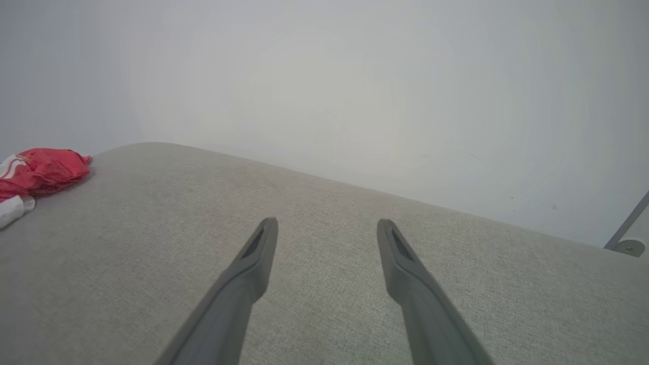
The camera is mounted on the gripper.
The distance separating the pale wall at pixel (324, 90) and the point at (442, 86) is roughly 21 cm.
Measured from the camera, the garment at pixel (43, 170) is 33 cm away.
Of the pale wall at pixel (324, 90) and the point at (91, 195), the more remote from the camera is the pale wall at pixel (324, 90).
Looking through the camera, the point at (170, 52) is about 58 cm away.
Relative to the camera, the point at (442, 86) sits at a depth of 40 cm.
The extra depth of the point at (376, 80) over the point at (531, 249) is 18 cm.
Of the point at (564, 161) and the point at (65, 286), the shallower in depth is the point at (65, 286).
